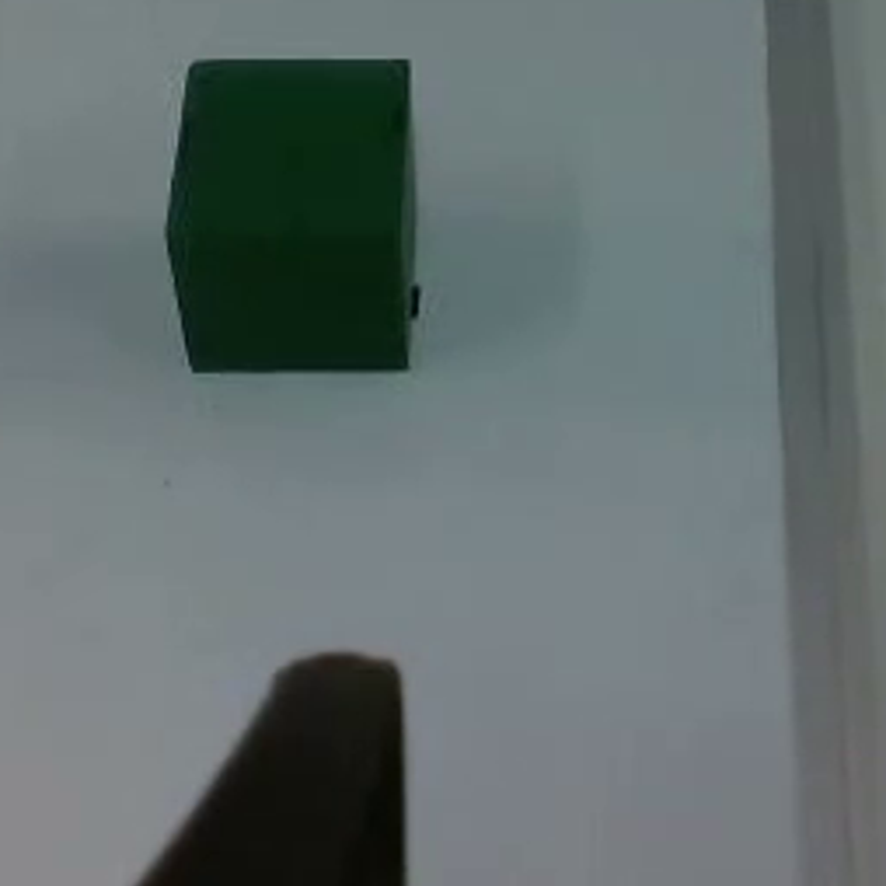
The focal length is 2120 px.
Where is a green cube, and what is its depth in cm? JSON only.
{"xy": [294, 162], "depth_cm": 44.7}
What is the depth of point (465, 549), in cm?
44.2
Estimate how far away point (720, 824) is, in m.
0.40
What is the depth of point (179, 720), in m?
0.42
